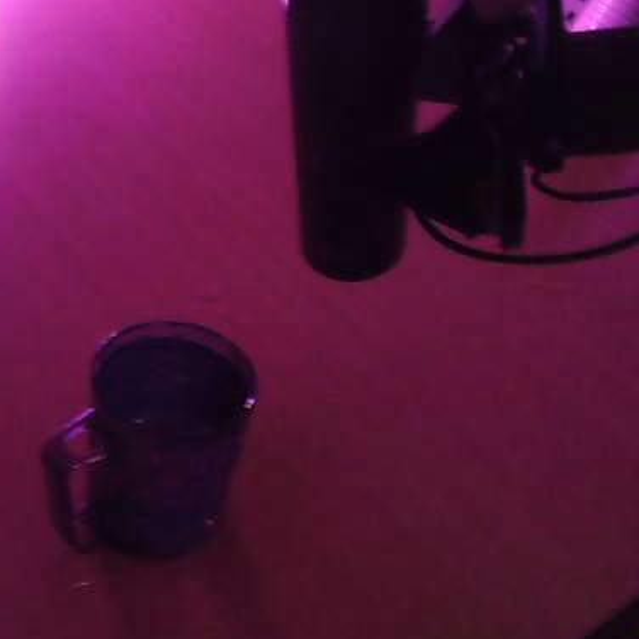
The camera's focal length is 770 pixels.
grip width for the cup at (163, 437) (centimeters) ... 7.6
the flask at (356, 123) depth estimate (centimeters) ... 37.2
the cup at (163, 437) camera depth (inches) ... 13.3
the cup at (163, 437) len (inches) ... 4.8
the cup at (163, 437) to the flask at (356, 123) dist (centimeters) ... 17.7
